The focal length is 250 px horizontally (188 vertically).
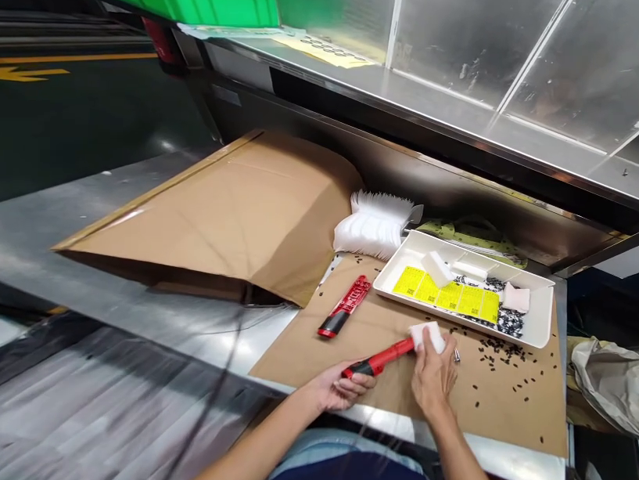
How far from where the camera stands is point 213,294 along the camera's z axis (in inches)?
23.92

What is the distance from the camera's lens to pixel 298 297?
1.795 ft

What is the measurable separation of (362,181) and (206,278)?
433mm

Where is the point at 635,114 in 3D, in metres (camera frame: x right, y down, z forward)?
(0.433, -0.246, 0.211)

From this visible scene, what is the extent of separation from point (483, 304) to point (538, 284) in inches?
6.12

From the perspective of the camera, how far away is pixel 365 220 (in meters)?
0.59

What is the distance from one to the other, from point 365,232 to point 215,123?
24.17 inches

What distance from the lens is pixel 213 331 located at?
0.56 meters

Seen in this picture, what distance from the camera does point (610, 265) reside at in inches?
16.94

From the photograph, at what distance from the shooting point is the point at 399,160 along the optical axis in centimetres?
58.4

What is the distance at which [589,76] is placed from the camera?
0.22 metres

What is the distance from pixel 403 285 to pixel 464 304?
150 mm

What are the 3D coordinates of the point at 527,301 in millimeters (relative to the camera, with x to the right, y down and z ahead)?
(453, 200, 472)

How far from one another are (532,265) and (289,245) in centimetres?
65.0

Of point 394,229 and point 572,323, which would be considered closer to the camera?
point 394,229

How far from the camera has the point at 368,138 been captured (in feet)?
1.90

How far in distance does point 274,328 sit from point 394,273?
0.25m

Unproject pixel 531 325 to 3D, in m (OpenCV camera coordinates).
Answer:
(0.431, 0.256, 0.440)

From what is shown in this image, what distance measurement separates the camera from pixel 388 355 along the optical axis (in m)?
0.44

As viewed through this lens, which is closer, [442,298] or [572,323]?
[442,298]
